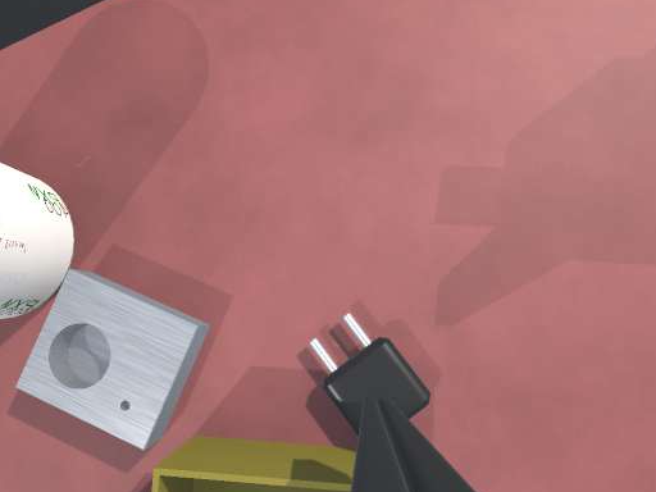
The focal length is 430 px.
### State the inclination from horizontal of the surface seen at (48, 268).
90 degrees

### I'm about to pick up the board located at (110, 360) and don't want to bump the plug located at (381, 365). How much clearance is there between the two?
2in

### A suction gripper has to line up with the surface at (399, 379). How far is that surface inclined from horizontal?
1 degree

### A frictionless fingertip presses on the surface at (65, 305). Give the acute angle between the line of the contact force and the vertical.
0 degrees

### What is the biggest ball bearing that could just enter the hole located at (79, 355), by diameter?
1in

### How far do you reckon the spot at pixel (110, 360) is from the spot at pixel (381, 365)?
5in

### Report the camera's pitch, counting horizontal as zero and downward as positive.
81 degrees

